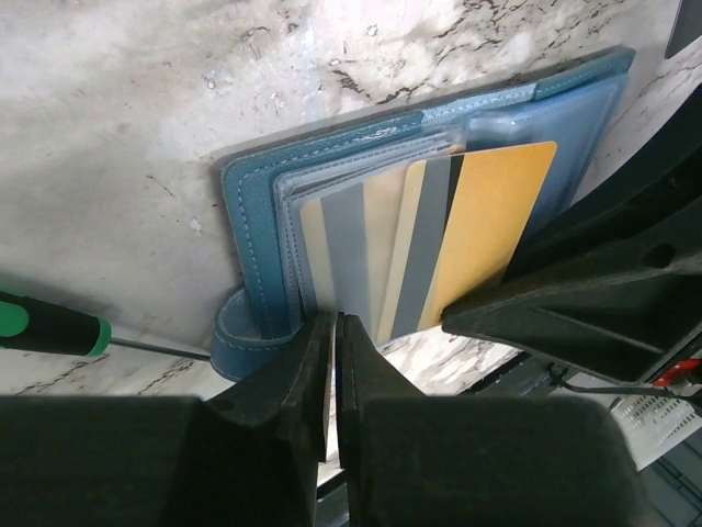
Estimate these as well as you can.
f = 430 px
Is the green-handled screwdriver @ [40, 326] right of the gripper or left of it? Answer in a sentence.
In this image, the green-handled screwdriver @ [40, 326] sits on the gripper's left.
